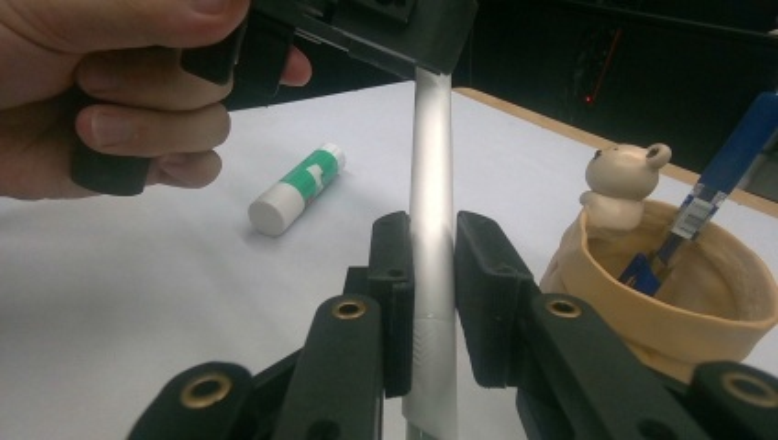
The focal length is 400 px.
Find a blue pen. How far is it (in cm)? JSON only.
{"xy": [725, 184], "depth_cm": 15.5}
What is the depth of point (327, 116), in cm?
42.6
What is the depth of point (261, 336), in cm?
18.9
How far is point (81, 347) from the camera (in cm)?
17.3
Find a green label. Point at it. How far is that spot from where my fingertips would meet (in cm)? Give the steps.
Where the fingertips would meet: pixel (421, 243), depth ≈ 11.2 cm
Green label: pixel (296, 189), depth ≈ 25.9 cm
Ahead = object depth − fingertip depth = 25.9 − 11.2 = 14.7 cm
Right of the fingertips ≈ -6.9 cm
Down from the fingertips ≈ -2.6 cm
Distance = √(ahead² + right² + down²) = √(14.7² + (-6.9)² + (-2.6)²) = 16.4 cm
